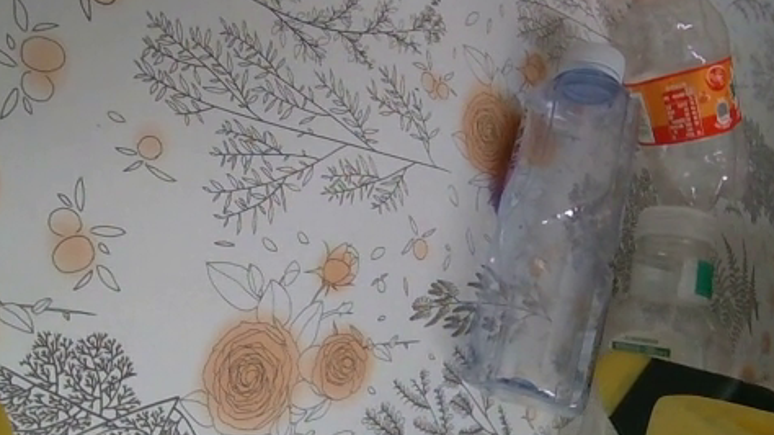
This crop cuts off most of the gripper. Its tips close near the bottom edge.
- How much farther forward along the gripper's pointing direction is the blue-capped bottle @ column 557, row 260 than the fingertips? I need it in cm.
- 18.1 centimetres.
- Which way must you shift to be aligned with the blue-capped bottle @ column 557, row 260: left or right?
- Right.
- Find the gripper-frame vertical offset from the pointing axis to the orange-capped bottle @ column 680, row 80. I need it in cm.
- Down 3.0 centimetres.
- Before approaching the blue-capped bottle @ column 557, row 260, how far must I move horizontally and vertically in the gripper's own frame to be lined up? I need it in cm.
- Right 10.8 centimetres, down 8.3 centimetres.
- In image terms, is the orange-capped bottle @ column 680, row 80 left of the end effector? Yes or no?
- No.
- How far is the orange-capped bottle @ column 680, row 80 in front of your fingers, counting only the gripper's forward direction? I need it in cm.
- 29.5 centimetres.
